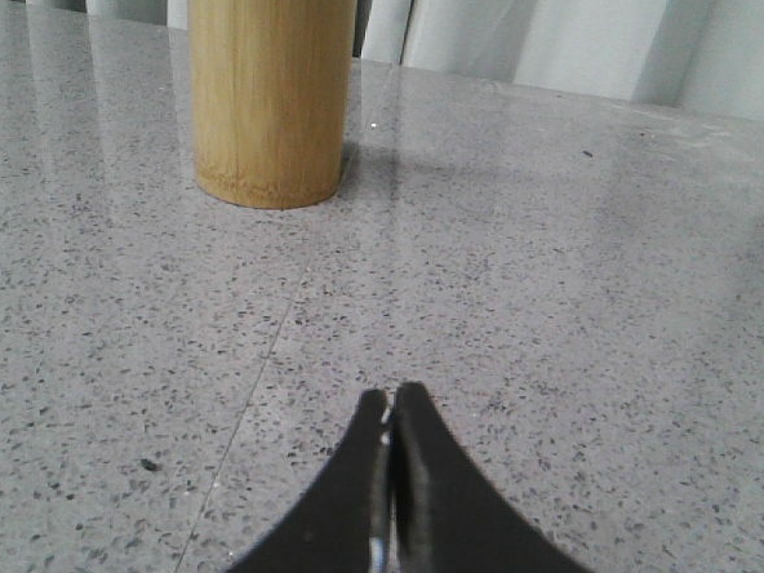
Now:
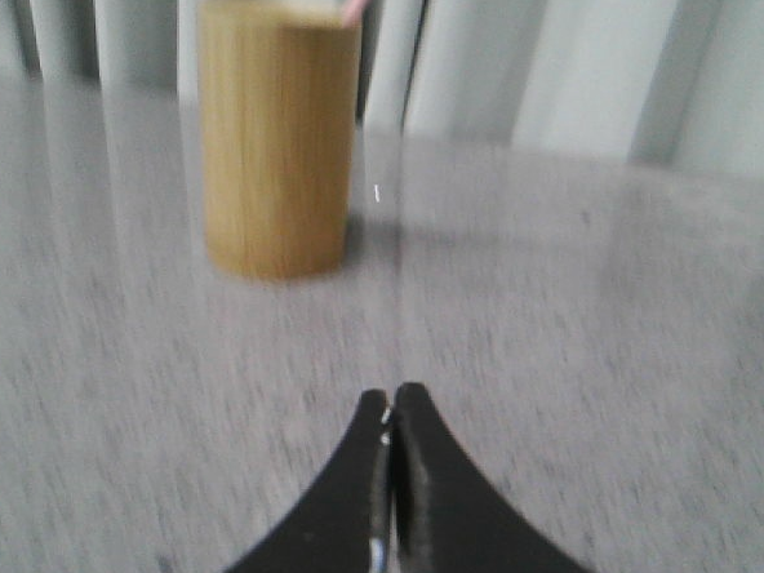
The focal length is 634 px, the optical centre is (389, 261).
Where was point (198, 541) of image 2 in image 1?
[185, 451]
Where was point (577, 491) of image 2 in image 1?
[571, 413]
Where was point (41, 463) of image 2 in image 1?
[25, 374]
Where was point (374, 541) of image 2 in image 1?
on the gripper
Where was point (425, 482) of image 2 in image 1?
on the gripper
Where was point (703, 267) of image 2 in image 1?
[706, 205]
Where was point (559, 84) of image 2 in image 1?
[565, 17]
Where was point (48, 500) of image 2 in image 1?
[31, 409]
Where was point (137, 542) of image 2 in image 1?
[123, 451]
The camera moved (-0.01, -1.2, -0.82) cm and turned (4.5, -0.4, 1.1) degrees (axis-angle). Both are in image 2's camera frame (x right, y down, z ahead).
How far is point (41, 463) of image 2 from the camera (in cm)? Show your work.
Same point in image 1: (25, 374)
Lens distortion: small
Without the rotation = (25, 374) rotated by (-4.5, 0.4, -1.1) degrees = (27, 433)
Shift in y = 433 − 463 = -30 px
Pixels from centre = 433 − 261 = 172 px
Depth = (focal length × move down − pixels from centre × move ahead) / shift = (634 × (-1.2) − 172 × (-0.82)) / (-30) = (-760.8 − (-141.04)) / (-30) = -619.76 / (-30) = 20.7 cm
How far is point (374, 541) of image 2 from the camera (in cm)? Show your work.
Same point in image 1: it moves with the camera, so can't triangulate
Depth ≈ 6.8 cm
